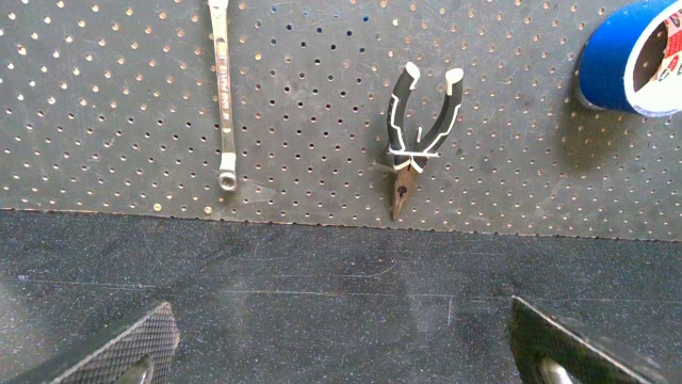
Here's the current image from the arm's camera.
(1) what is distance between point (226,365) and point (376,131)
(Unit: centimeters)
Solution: 23.4 centimeters.
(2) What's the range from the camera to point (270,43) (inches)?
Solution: 11.6 inches.
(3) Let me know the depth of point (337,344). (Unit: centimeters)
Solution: 25.7 centimeters.
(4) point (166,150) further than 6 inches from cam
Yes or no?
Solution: Yes.
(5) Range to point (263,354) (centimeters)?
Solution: 24.4 centimeters.
